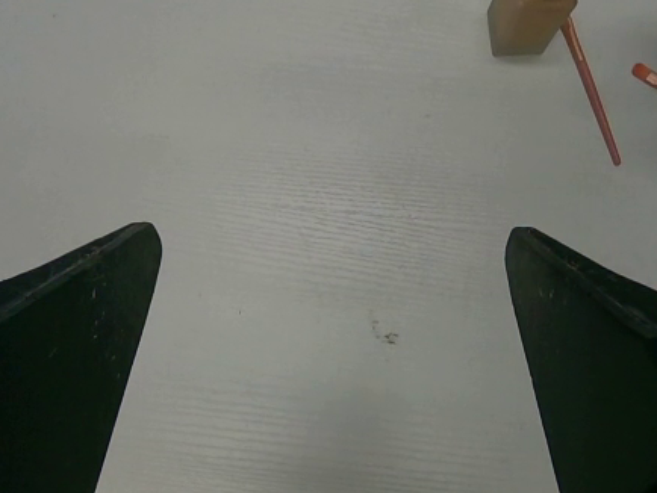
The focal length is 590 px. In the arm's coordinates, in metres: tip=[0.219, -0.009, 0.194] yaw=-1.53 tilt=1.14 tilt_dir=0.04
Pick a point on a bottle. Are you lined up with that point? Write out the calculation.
Bottle: at (533, 2)
Going straight down, the gripper lands at: (343, 284)
Error right in the picture ≈ 0.097 m
Error up in the picture ≈ 0.136 m
Picture right, in the arm's axes = (cos(yaw), sin(yaw)) = (cos(-1.53), sin(-1.53)) = (0.041, -0.999)
Picture up, in the arm's axes = (-sin(yaw), cos(yaw)) = (0.999, 0.041)
Move = error right × picture right + error up × picture up = 0.097 × (0.041, -0.999) + 0.136 × (0.999, 0.041) = (0.140, -0.091) m
Goal = tip + move = (0.219, -0.009) + (0.140, -0.091) = (0.359, -0.100) m
Distance to move = √(0.140² + (-0.091)²) = 0.167 m
Lined up (within 0.02 m)? 0.167 ≥ 0.02, so no
